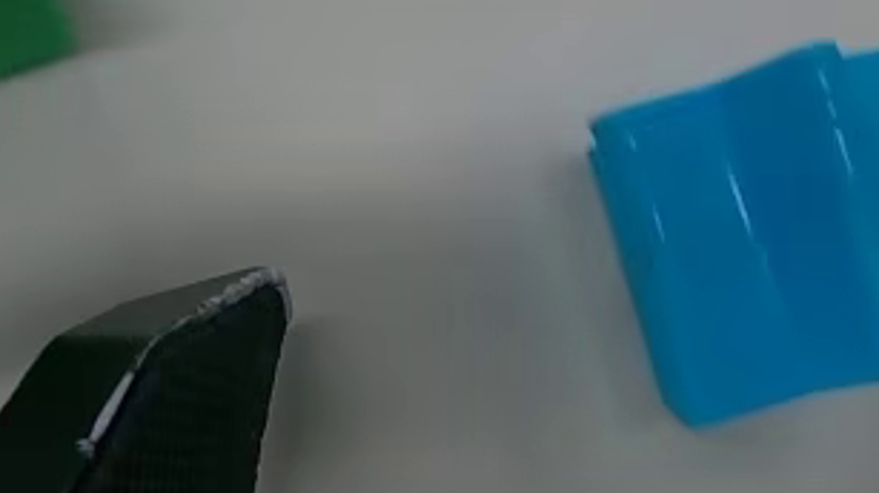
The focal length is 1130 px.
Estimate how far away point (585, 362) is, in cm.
11.5
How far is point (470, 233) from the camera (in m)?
0.114
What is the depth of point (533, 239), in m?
0.116
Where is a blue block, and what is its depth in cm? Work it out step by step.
Position in the image: (783, 233)
Edges: (739, 75), (833, 388)
Apparent span = √((833 − 739)² + (388 − 75)²) = 327 px
Actual span ≈ 3.0 cm
Depth = focal length × actual span ÷ apparent span = 1130 × 3.0 ÷ 327 = 10.4 cm
